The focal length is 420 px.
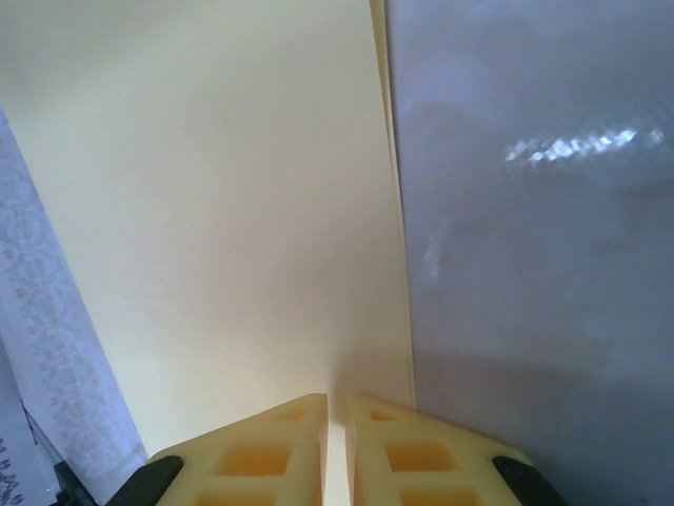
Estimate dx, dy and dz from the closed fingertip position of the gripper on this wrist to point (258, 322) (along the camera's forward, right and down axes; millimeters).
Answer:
(10, -20, -19)

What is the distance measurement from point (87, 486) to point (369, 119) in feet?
1.496

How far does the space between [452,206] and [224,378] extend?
0.093m

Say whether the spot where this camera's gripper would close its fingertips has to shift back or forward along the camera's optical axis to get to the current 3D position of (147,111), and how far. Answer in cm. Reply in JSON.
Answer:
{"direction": "forward", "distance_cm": 1.9}

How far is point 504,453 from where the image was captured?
0.064 m

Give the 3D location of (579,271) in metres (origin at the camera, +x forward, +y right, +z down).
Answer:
(0.053, 0.031, 0.002)

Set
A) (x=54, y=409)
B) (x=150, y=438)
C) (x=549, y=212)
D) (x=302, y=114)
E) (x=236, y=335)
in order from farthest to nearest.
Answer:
(x=54, y=409), (x=150, y=438), (x=236, y=335), (x=302, y=114), (x=549, y=212)

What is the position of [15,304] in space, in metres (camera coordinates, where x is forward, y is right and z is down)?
(0.398, -0.313, 0.045)

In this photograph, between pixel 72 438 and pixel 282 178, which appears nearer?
pixel 282 178

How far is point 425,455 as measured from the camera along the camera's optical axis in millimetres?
71

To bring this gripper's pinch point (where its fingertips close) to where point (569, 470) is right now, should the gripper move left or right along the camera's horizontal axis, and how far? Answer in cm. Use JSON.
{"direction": "right", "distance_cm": 3.4}

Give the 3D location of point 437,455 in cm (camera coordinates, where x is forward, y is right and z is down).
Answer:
(7.0, 1.7, 3.4)

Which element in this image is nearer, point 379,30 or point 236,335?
point 379,30

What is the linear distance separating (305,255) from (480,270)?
36 millimetres

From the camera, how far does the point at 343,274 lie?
7.9 centimetres

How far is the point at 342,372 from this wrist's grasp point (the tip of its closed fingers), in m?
0.013

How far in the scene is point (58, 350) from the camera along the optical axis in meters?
0.310

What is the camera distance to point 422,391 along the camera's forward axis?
75 millimetres

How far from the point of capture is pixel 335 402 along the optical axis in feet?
0.301

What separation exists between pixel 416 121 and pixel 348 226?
2.2cm

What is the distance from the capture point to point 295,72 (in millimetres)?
73

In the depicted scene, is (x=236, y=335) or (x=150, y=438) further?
(x=150, y=438)

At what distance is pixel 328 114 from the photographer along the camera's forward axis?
0.233 feet

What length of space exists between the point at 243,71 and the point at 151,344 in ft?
0.392

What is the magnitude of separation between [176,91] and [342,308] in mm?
67

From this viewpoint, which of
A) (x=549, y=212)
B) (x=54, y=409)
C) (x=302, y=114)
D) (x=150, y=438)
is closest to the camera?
(x=549, y=212)

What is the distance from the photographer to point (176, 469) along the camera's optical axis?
0.198ft
